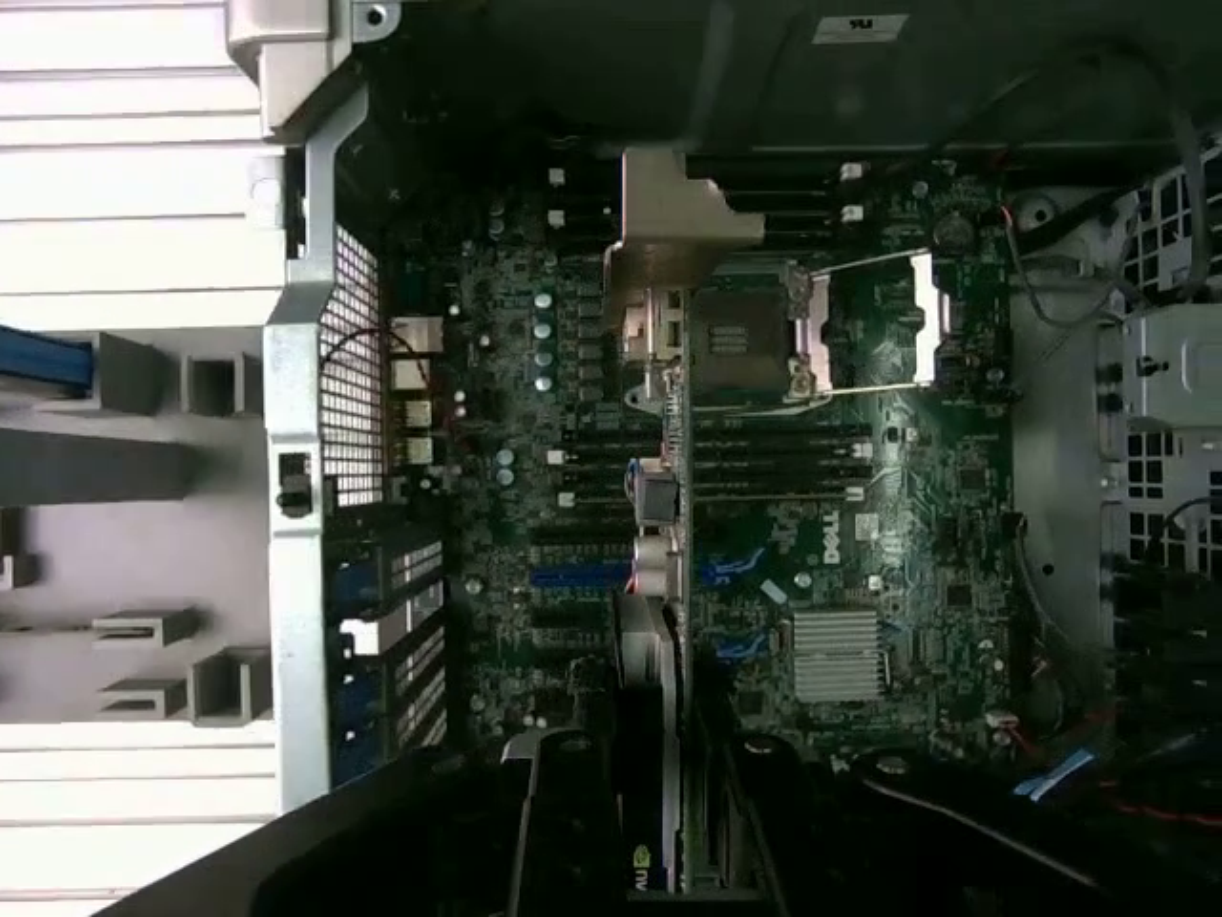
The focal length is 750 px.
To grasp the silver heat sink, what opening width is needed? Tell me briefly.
About 1.7 inches.

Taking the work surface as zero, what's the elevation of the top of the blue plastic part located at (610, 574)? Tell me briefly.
It reaches 0.9 inches.

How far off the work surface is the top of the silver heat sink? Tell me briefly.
It reaches 0.8 inches.

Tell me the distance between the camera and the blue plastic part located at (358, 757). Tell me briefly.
That's 10.2 inches.

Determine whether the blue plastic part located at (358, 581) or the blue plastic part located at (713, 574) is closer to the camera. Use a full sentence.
The blue plastic part located at (358, 581) is nearer the lens.

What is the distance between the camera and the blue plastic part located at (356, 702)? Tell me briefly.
Looks like 10.3 inches.

